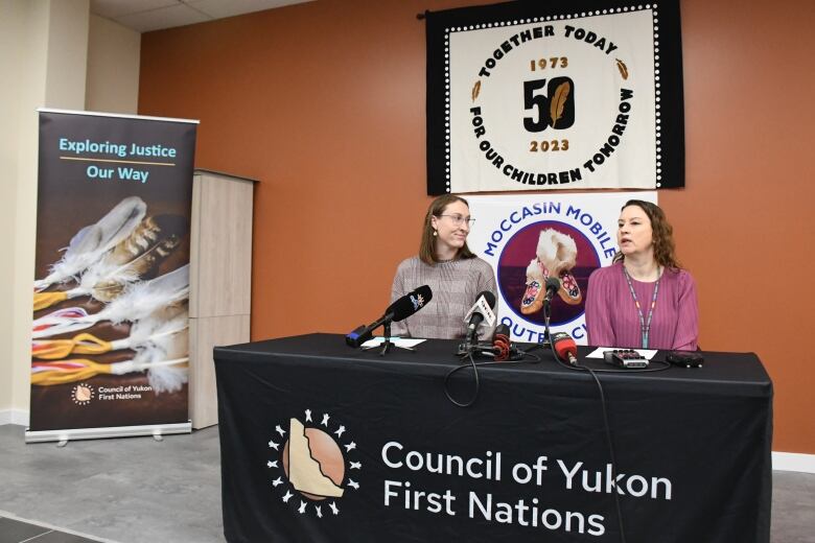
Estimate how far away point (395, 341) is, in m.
2.109
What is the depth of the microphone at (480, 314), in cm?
184.6
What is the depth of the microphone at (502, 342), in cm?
174.5
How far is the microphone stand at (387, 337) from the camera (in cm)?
189.8
